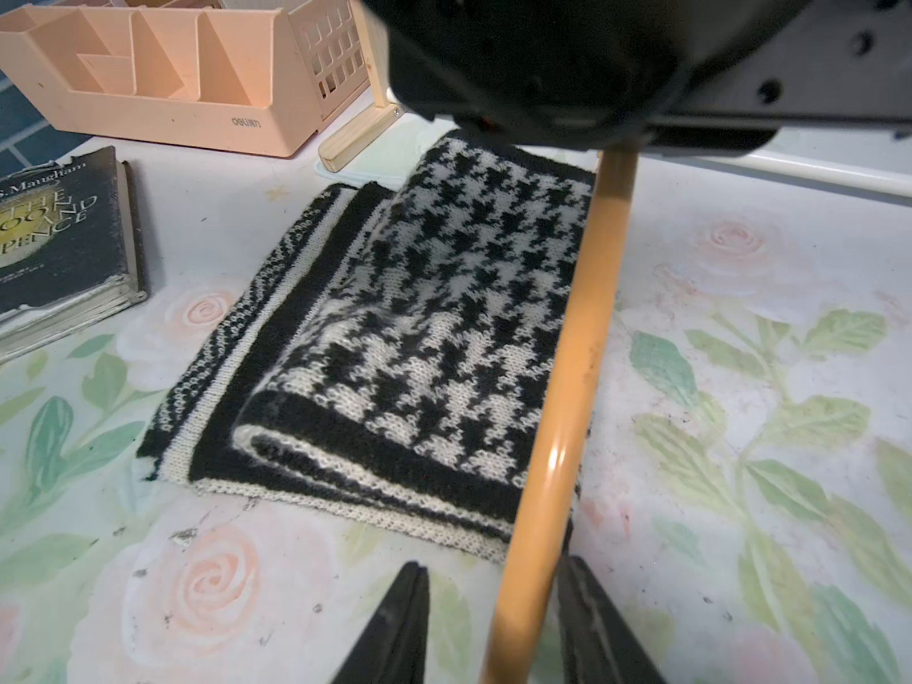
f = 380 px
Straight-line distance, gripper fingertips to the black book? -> 17 inches
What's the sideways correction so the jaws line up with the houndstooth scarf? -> 2 inches left
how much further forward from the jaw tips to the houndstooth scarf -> 3 inches
